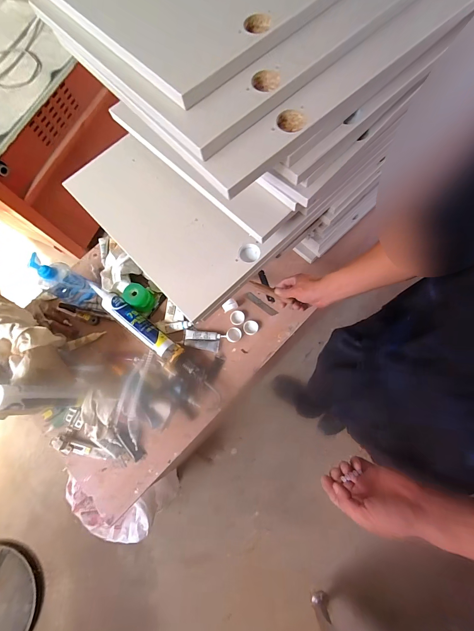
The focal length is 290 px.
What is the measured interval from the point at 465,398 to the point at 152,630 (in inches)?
71.41

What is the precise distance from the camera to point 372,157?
0.51 meters

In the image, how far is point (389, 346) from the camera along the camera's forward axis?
429 millimetres

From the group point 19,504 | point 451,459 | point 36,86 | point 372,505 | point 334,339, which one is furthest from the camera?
point 19,504

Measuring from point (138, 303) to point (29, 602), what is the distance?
1562mm

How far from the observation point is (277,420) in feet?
4.79

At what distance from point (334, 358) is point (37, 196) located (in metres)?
1.52

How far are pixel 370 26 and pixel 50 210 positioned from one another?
1.54m

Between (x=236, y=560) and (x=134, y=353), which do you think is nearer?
(x=134, y=353)

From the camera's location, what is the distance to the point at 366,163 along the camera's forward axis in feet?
1.68

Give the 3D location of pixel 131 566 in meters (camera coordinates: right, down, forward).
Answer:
(-0.521, 1.248, 1.478)

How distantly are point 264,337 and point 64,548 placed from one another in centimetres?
155.7

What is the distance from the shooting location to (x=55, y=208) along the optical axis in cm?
147.1

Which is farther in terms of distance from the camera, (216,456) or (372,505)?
(216,456)

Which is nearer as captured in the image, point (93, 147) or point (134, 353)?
point (134, 353)

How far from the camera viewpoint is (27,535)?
1444 mm

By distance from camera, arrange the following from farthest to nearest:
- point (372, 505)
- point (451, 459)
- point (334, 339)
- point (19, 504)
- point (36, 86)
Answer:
point (19, 504) > point (36, 86) > point (334, 339) > point (372, 505) > point (451, 459)

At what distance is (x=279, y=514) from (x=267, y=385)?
1.915ft

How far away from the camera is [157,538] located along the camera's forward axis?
1342 mm

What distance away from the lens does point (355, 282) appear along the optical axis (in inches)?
20.70

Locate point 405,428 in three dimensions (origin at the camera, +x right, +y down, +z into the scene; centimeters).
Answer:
(23.1, 15.4, 39.2)

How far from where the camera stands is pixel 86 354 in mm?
780

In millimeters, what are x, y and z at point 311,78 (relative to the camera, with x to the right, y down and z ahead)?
(92, -289, 353)
